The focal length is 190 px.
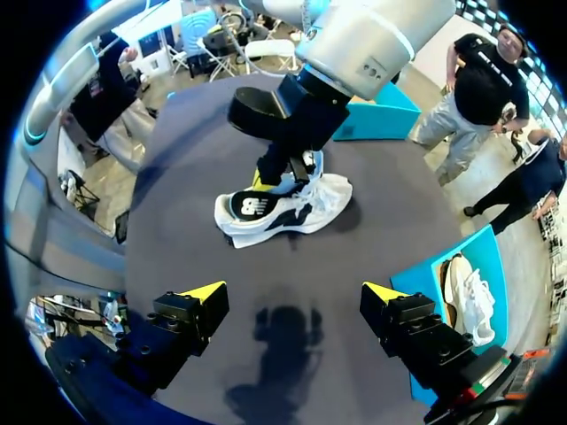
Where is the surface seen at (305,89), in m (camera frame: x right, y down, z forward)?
(0.009, -0.118, 0.143)

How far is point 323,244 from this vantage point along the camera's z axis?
39.1cm

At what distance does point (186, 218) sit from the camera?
0.394m

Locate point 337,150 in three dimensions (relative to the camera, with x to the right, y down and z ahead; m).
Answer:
(0.122, -0.192, 0.503)

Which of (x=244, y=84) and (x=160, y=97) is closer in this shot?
(x=244, y=84)

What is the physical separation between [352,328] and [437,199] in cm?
46.1

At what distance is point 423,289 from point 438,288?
3.6 cm

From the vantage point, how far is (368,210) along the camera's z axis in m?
0.431

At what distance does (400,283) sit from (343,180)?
0.845 feet

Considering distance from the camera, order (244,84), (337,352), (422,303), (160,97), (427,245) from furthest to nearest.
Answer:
(160,97), (244,84), (427,245), (337,352), (422,303)

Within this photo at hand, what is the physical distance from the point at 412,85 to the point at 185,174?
4.382 m

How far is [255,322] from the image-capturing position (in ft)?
1.043

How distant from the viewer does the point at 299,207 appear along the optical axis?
339 millimetres

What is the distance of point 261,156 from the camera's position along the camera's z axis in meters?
0.477

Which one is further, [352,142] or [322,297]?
[352,142]

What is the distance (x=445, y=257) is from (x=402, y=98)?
56.0cm

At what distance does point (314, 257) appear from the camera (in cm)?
37.9

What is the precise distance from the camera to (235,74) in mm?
2165

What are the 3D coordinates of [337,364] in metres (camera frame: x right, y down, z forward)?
(0.087, 0.300, 0.287)

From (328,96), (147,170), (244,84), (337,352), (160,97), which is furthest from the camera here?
(160,97)

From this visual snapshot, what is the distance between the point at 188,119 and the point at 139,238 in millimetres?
465

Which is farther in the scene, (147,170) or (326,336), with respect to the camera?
(147,170)

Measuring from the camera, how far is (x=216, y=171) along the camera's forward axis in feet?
1.480
